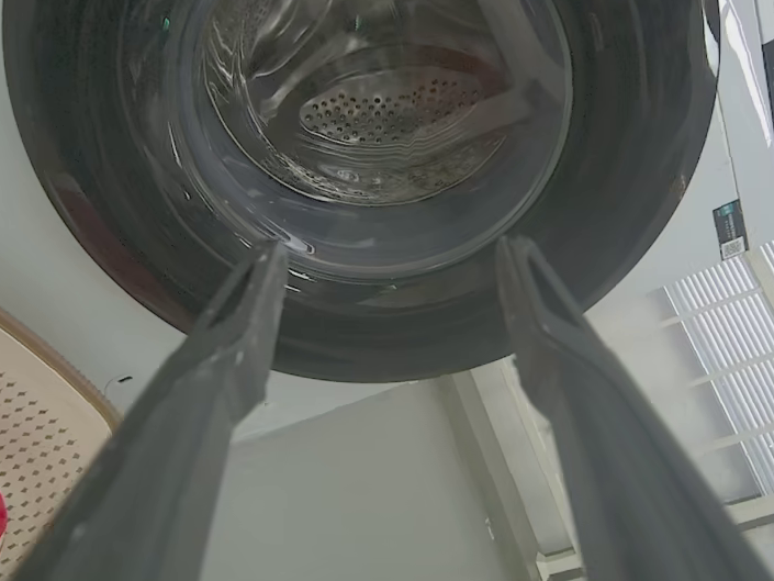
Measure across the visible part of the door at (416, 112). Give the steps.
True size ≈ 49.5 cm
Edge pixels: (14, 112), (710, 112)
Size in the image = 710 − 14 = 696 px
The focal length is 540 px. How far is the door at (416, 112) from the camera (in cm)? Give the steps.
Distance from the camera = focal length × true size / size in the image = 540 × 49.5 / 696 = 38.4 cm
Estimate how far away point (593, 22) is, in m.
0.371
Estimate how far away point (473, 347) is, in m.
0.499
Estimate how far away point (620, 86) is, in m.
0.386
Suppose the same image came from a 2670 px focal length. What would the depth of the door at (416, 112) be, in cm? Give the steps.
Distance from the camera = focal length × true size / size in the image = 2670 × 49.5 / 696 = 189.9 cm
